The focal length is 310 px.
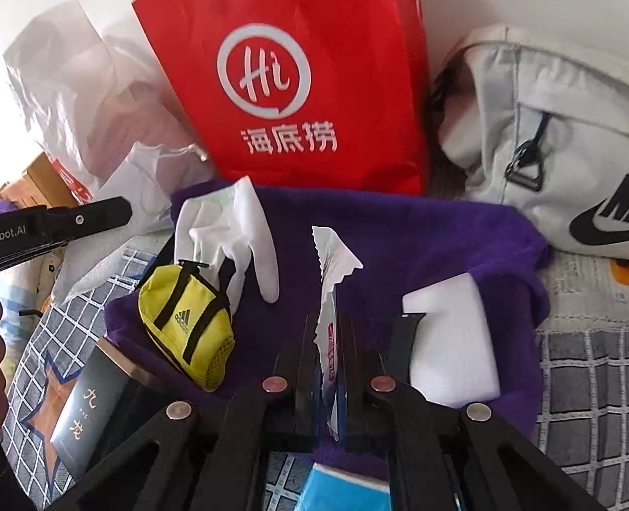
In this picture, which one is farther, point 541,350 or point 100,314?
point 100,314

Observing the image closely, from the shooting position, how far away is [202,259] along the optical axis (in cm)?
25.8

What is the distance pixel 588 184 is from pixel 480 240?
10.3 cm

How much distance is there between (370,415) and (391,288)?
0.543 feet

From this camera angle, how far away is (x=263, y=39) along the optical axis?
0.607ft

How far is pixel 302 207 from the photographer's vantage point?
295 millimetres

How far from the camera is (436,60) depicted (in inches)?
9.71

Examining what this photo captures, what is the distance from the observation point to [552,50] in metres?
0.123

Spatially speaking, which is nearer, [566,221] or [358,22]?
[358,22]

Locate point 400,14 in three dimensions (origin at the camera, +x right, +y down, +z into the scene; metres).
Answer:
(0.054, -0.157, 0.149)

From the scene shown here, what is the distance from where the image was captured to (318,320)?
0.380 ft

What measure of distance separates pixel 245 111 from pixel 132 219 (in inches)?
5.46

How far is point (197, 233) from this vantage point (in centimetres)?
27.2

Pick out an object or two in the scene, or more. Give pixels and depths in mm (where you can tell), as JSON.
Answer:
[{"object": "blue tissue pack", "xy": [342, 509], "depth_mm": 106}, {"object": "checked cloth", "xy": [622, 405]}, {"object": "grey Nike bag", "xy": [582, 155], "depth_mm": 149}, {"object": "yellow bag", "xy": [188, 325], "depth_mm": 225}, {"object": "white glove", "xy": [223, 230], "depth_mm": 270}, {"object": "white sponge block", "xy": [457, 340], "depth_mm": 157}]

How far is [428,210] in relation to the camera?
0.241 m

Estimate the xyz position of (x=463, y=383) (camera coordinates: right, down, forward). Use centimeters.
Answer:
(7.9, 7.0, 14.1)

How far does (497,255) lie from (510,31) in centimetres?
16.4

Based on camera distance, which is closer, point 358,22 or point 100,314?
point 358,22
